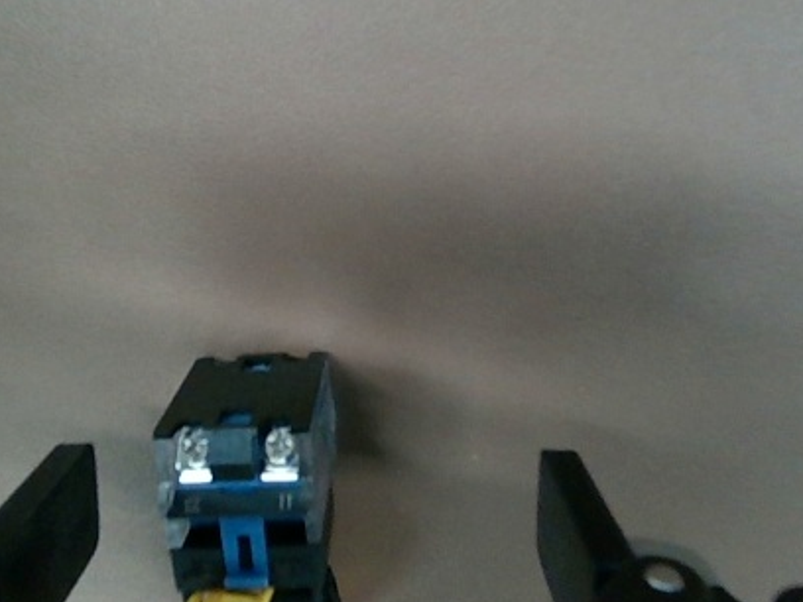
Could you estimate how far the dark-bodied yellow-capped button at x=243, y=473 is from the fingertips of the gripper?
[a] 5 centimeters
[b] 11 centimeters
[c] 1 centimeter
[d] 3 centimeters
d

